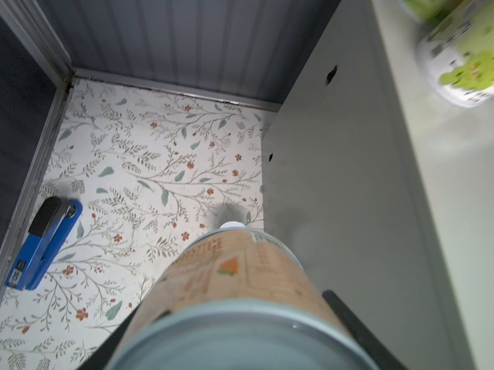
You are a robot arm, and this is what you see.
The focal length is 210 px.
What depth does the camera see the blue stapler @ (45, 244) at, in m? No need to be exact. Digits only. 0.35
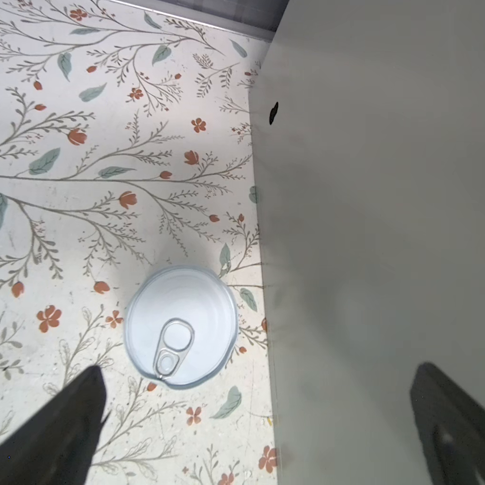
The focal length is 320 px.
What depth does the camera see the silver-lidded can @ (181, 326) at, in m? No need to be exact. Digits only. 0.21
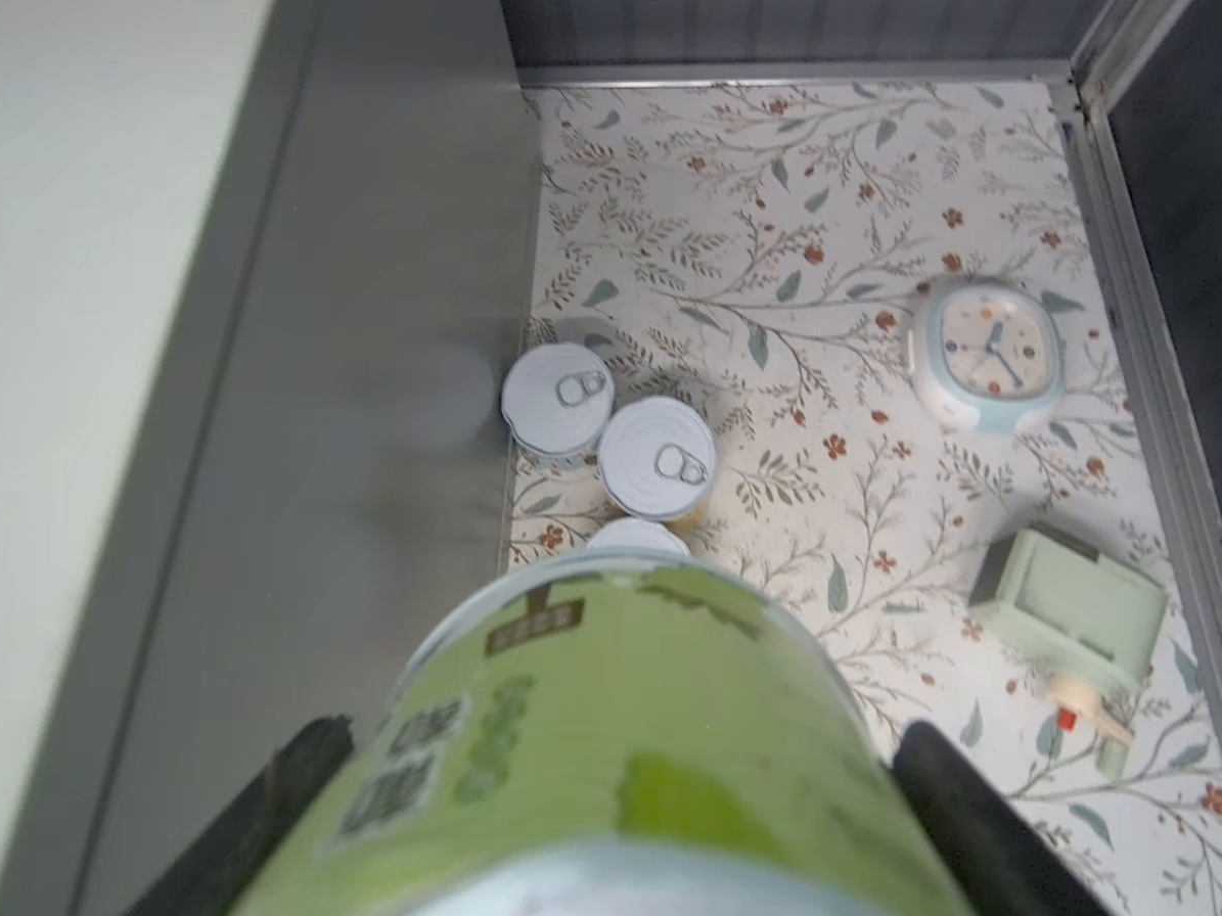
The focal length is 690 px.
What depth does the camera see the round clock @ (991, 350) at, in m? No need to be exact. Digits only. 0.48
